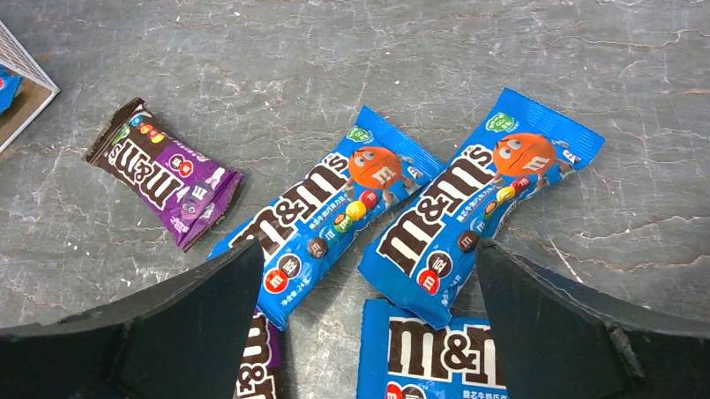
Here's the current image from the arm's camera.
### Imagine someone sliding the glossy purple-brown candy packet located at x=183, y=184 over to the blue packet located at x=528, y=147. Right or left, in the image?
Right.

### Which lateral direction should the end effector move to line up with the white basket located at x=37, y=92?
Left.

### With respect to the picture, does the white basket located at x=37, y=92 head down or up to reach the glossy purple-brown candy packet located at x=183, y=184?
Down.

### does moving the white basket located at x=37, y=92 to the blue packet located at x=528, y=147 mean bringing it closer to the camera or farther from the camera?
Closer.

